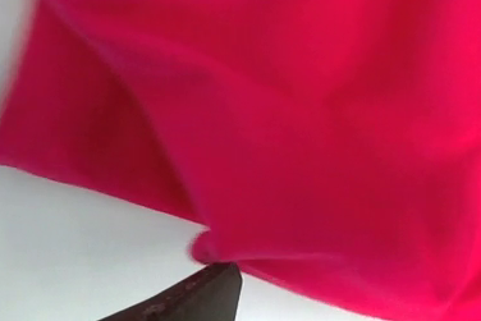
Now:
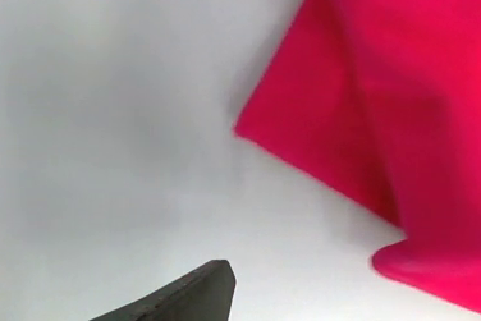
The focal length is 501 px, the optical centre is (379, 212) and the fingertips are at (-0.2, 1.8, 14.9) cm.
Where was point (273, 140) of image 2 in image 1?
[36, 159]
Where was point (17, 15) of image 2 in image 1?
out of view
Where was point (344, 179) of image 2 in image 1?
[132, 185]
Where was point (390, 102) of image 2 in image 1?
[159, 97]
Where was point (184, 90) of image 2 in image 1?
out of view
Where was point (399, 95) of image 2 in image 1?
[169, 87]
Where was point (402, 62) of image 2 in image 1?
[162, 50]
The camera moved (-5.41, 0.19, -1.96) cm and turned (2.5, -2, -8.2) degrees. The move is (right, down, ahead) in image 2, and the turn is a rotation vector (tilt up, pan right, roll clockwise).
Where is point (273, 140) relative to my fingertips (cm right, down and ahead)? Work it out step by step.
Match in image 1: (36, 159)
Lens distortion: small
Without the rotation = (36, 159) rotated by (-2.5, 2, 8.2) degrees = (72, 136)
Shift in x = 72 - 273 = -201 px
Pixels from centre = 72 - 379 = -307 px
Depth = (focal length * move right - pixels from centre * move ahead) / shift = (501 * (-5.41) - (-307) * (-1.96)) / (-201) = (-2710.41 - 601.72) / (-201) = -3312.13 / (-201) = 16.5 cm
Right of the camera = (x - centre x) * depth / focal length = (273 - 379) * 16.5 / 501 = -3.5 cm
Down from the camera = (y - centre y) * depth / focal length = (140 - 212) * 16.5 / 501 = -2.4 cm
Offset = (right, down, depth) - fingertips = (-3.5, -2.4, 16.5) - (-0.2, 1.8, 14.9) = (-3.3, -4.2, 1.6) cm
Would the fingertips close on that exact spot? no
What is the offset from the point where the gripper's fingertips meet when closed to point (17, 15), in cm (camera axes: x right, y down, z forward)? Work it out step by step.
Match in image 1: out of view, so can't triangulate
Depth by eye ~ 13.5 cm
Right of the camera ~ -9.9 cm
Down from the camera ~ -5.4 cm
Offset = (right, down, depth) - fingertips = (-9.9, -5.4, 13.5) - (-0.2, 1.8, 14.9) = (-9.7, -7.2, -1.4) cm
Would the fingertips close on that exact spot? no
